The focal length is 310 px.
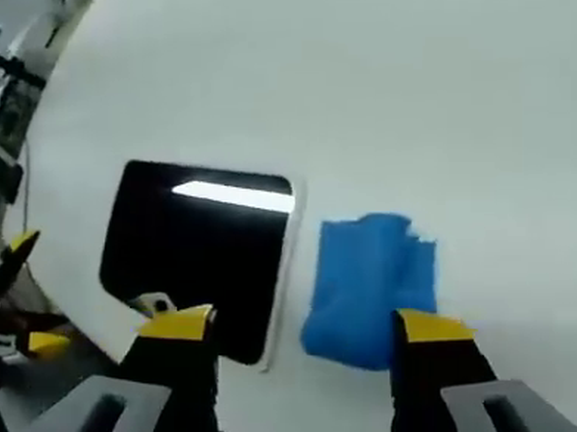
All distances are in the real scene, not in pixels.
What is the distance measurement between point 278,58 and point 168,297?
0.837 feet

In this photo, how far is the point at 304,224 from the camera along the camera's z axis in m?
0.237

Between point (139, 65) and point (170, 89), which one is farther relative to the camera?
point (139, 65)

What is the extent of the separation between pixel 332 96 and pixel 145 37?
0.358 meters

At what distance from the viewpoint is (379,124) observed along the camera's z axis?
0.227 m

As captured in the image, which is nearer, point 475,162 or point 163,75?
point 475,162

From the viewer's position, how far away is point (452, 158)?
20.0cm

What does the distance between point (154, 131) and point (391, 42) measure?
10.84 inches

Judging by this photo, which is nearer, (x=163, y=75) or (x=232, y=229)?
(x=232, y=229)

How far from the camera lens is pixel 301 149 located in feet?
0.820

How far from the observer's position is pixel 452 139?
20.3 cm

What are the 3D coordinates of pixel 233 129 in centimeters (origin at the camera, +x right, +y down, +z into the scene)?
(-5.2, -8.1, 28.2)

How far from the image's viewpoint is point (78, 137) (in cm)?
41.7

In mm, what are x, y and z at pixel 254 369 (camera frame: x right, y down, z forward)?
(-27, 123, 226)

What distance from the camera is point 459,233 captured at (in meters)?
0.191

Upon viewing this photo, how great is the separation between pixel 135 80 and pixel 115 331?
0.337m

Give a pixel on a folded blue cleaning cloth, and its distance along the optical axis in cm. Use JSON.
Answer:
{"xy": [372, 288], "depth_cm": 19.1}

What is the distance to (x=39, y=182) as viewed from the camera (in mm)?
466
